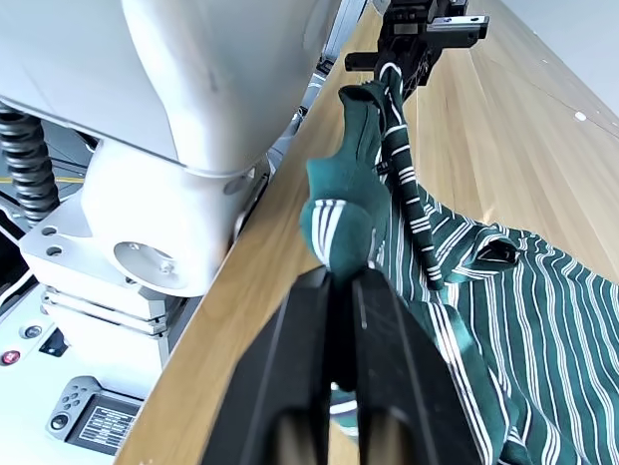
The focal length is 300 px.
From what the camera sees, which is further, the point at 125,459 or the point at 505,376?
the point at 505,376

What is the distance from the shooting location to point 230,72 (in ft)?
0.468

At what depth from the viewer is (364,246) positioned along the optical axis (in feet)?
0.278

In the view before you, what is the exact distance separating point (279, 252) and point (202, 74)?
0.125 metres

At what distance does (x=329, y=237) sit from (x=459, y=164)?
379 millimetres

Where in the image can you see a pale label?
(100, 427)

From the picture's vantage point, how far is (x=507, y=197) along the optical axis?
38.6 centimetres

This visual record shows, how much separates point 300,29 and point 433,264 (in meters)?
0.190

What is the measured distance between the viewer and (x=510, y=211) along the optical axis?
14.41 inches

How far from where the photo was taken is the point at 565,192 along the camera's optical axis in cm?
44.7

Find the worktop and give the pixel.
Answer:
[250, 322]

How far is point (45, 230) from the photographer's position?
0.277 meters

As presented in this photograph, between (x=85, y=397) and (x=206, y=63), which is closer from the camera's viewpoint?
(x=206, y=63)

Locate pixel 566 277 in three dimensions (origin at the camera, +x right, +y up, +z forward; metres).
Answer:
(0.261, -0.046, 0.300)

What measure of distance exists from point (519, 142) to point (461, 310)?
410mm

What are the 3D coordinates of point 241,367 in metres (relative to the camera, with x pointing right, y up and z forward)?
(-0.014, -0.029, 0.063)

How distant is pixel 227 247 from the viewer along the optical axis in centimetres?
23.2

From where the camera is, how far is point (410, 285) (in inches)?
9.34

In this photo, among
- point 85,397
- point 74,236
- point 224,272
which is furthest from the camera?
point 85,397
